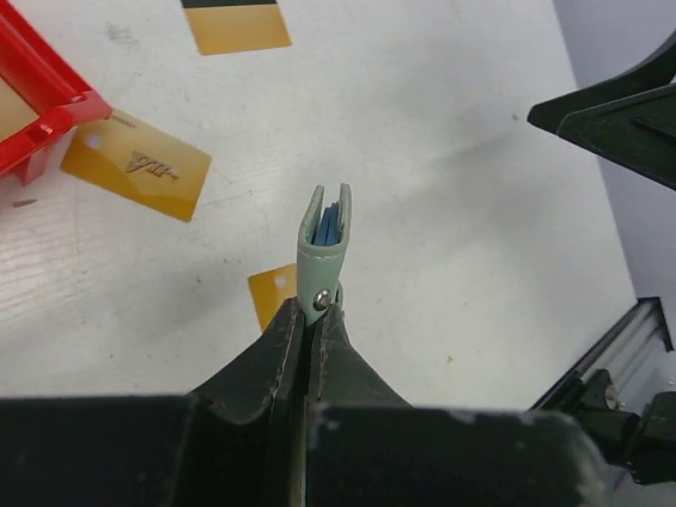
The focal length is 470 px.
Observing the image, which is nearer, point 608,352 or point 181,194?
point 181,194

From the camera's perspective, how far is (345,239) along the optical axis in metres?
0.126

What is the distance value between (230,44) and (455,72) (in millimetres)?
268

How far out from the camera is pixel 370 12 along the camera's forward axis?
0.452 metres

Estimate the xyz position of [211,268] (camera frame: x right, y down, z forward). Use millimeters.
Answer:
(-89, 11, 329)

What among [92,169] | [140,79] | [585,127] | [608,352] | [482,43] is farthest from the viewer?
[608,352]

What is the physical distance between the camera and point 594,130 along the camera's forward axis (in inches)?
10.30

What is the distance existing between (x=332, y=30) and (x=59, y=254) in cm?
29.6

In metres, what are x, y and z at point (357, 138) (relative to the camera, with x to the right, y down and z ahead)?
(0.017, -0.103, 0.424)

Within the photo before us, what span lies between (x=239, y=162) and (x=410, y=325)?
21.2 centimetres

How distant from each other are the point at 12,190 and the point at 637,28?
749mm

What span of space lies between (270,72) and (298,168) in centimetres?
8.0

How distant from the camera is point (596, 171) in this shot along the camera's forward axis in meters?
0.689

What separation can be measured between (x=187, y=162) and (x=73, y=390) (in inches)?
6.43

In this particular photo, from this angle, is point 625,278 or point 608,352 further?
point 625,278

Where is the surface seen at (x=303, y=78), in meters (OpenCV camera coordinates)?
(-0.029, -0.147, 0.396)

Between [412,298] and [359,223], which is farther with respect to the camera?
[412,298]

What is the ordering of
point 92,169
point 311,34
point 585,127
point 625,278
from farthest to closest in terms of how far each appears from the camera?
point 625,278 > point 311,34 > point 92,169 > point 585,127

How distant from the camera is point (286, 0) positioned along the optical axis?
395mm

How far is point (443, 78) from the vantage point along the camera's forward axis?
506mm

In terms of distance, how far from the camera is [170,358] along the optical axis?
0.305 m

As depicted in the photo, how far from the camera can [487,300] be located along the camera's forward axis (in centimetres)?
50.5

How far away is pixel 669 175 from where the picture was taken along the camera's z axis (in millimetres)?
256
